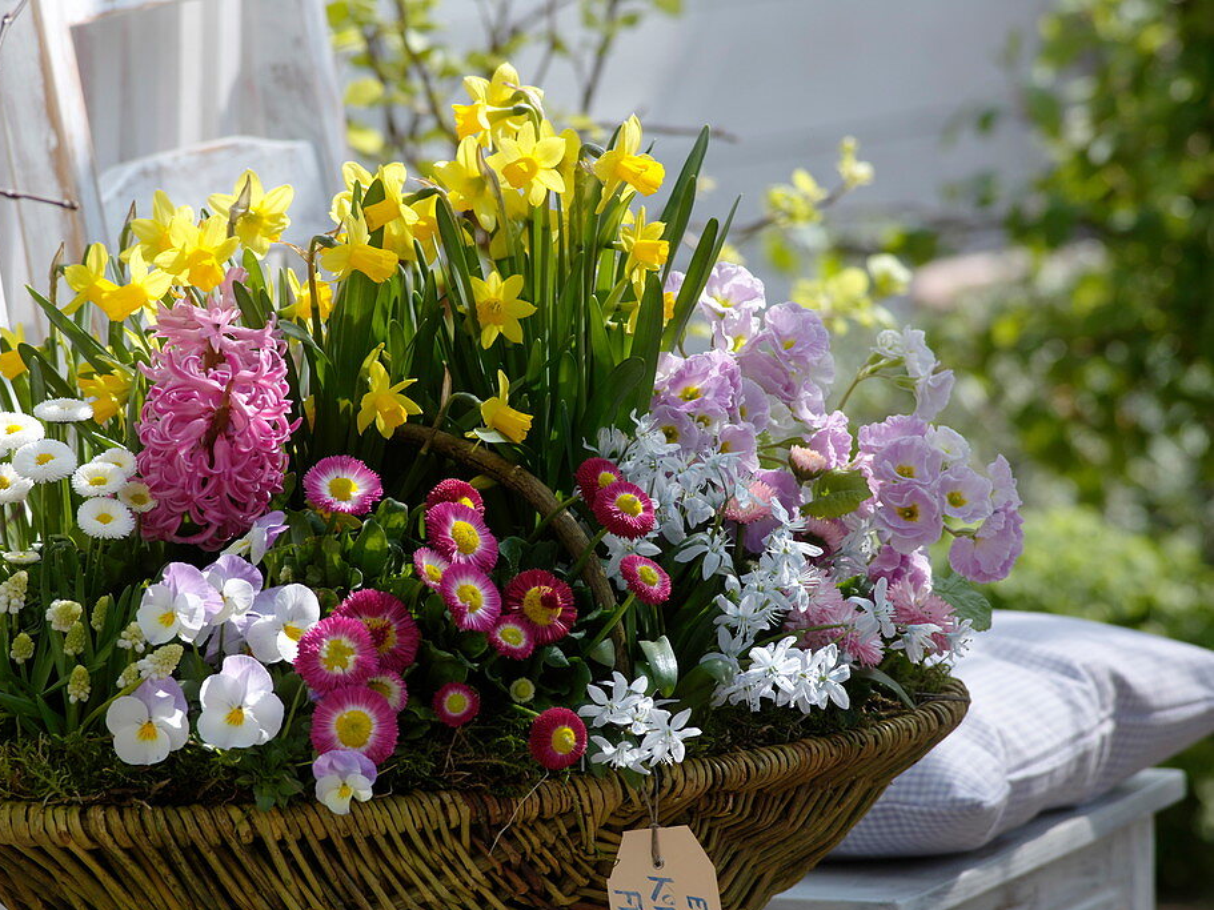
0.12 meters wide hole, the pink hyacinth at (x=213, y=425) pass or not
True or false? True.
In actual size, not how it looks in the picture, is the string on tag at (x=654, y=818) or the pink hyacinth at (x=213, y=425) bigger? It'd be the pink hyacinth.
